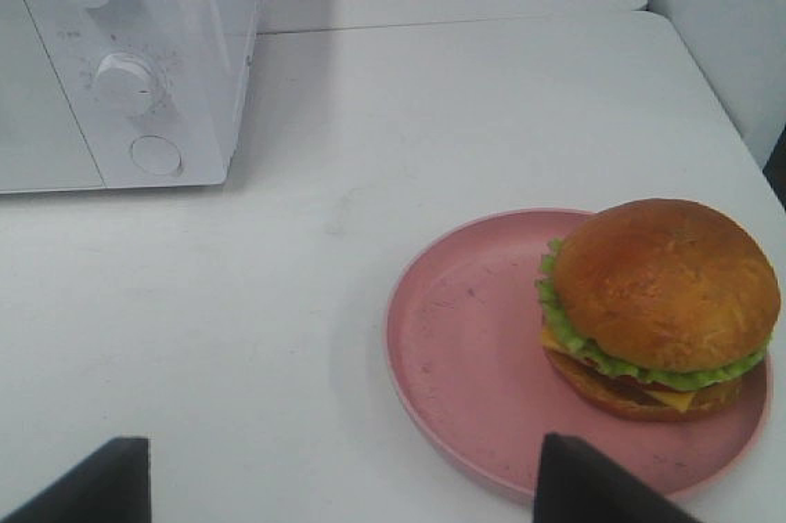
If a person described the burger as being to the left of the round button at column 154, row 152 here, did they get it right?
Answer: No
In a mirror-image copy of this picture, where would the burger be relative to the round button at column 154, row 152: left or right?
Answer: Left
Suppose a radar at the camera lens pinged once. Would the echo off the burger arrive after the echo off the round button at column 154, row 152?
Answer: No
